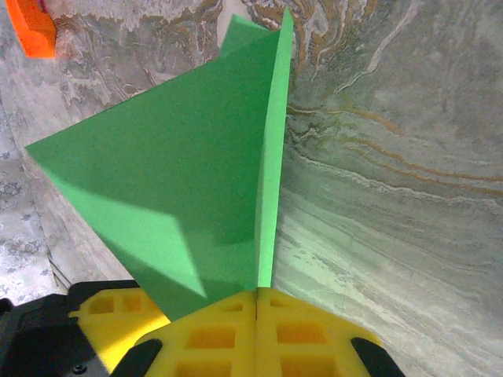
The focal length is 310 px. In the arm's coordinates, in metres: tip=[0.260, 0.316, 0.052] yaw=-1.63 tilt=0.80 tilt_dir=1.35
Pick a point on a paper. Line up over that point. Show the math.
Paper: at (196, 156)
Spot straight below the gripper: (321, 259)
Offset right in the image: about -0.031 m
Offset up in the image: about 0.041 m
Image right, in the arm's axes = (cos(yaw), sin(yaw)) = (cos(-1.63), sin(-1.63)) = (-0.059, -0.998)
Image up, in the arm's axes = (-sin(yaw), cos(yaw)) = (0.998, -0.059)
Move = offset right * image right + offset up * image up = -0.031 * (-0.059, -0.998) + 0.041 * (0.998, -0.059) = (0.043, 0.029) m
Goal = tip + move = (0.260, 0.316) + (0.043, 0.029) = (0.303, 0.345) m
Distance to move = sqrt(0.043^2 + 0.029^2) = 0.052 m
Lined up to begin with (within 0.02 m)? 0.052 >= 0.02, so no
